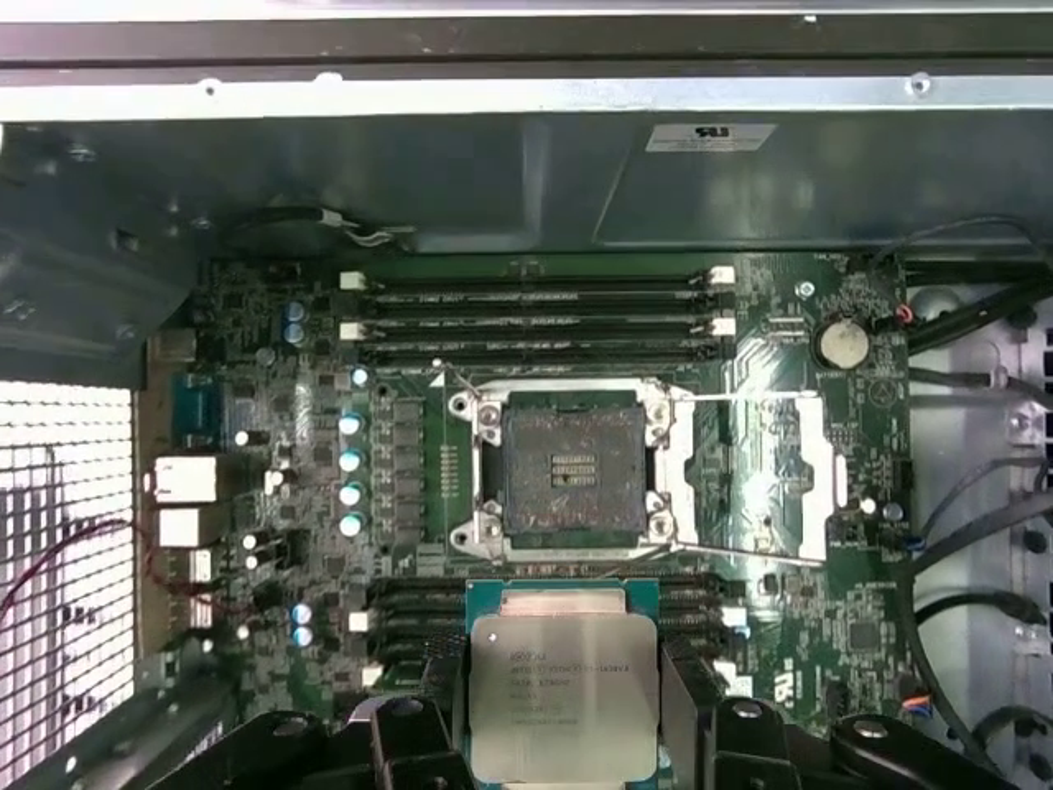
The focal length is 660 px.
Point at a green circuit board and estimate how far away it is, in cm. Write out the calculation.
Pixel: (783, 395)
Edges: (262, 492), (910, 492)
Size in pixels = 910 - 262 = 648 px
Actual size ≈ 27.2 cm
Depth = focal length × actual size / size in pixels = 660 × 27.2 / 648 = 27.7 cm
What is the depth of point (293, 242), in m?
0.255
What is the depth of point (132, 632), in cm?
23.4
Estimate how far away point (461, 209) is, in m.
0.220
